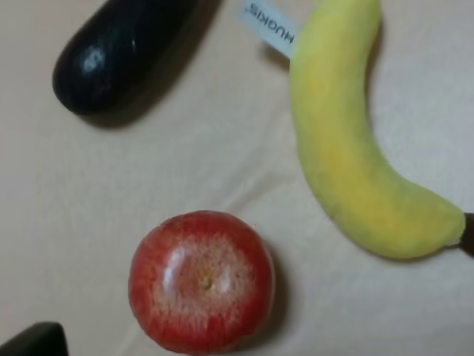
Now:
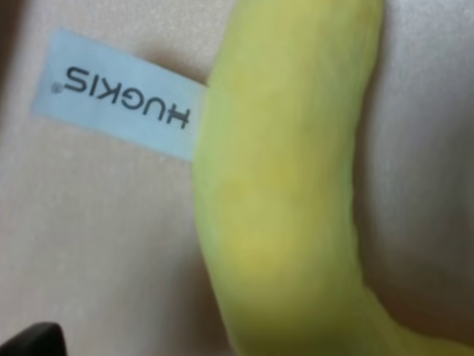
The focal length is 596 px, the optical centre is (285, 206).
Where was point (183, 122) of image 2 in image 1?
[290, 41]
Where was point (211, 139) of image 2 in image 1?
[303, 44]
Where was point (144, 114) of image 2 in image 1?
[275, 32]
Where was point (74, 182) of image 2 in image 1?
[226, 84]
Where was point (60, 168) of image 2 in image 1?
[221, 77]
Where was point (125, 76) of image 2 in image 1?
[271, 14]
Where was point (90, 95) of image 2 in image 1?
[257, 18]
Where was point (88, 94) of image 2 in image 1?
[256, 17]
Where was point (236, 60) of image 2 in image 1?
[317, 15]
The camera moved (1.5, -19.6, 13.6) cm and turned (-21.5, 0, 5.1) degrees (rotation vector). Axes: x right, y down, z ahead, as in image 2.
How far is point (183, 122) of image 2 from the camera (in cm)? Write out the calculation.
Same point in image 1: (290, 41)
Lens distortion: small
Corrected for the turn = (290, 41) rotated by (21.5, 0, -5.1) degrees = (262, -242)
Parallax in y = -242 - 122 = -364 px
Pixels from centre = -242 - 206 = -448 px
Depth = (focal length · move down - pixels from centre · move ahead) / parallax = (596 · (-19.6) - (-448) · 13.6) / (-364) = (-11681.6 - (-6092.8)) / (-364) = -5588.8 / (-364) = 15.4 cm
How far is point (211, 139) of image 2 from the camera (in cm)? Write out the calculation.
Same point in image 1: (303, 44)
Lens distortion: small
Corrected for the turn = (303, 44) rotated by (21.5, 0, -5.1) degrees = (278, -239)
Parallax in y = -239 - 139 = -378 px
Pixels from centre = -239 - 206 = -445 px
Depth = (focal length · move down - pixels from centre · move ahead) / parallax = (596 · (-19.6) - (-445) · 13.6) / (-378) = (-11681.6 - (-6052)) / (-378) = -5629.6 / (-378) = 14.9 cm
